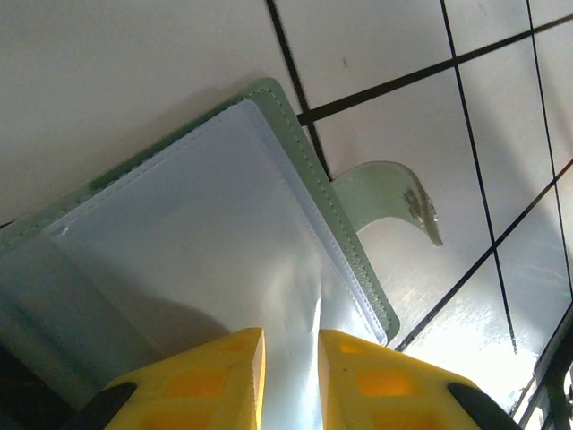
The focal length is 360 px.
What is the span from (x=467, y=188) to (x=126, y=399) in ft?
0.564

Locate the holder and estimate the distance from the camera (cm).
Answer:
(205, 205), 8.4 cm

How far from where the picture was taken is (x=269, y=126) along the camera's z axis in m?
0.094

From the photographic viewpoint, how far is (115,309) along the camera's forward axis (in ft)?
0.239

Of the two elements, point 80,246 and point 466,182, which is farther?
point 466,182

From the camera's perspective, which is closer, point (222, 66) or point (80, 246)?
point (80, 246)

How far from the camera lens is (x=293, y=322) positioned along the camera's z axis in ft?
0.327

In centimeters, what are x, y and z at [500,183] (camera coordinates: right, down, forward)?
(12.1, -1.9, 19.7)

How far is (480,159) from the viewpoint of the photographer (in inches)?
7.21

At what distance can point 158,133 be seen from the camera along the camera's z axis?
0.290 ft

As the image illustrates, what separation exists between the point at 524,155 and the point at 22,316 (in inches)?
9.93

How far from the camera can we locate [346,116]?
12.6cm

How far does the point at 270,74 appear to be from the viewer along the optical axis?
107 mm

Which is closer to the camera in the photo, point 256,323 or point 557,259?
point 256,323

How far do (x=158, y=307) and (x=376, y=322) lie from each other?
0.250ft

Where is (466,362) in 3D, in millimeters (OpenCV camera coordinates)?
(91, 73, 177)

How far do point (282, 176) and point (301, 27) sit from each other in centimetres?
5.3

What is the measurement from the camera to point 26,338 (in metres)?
0.065
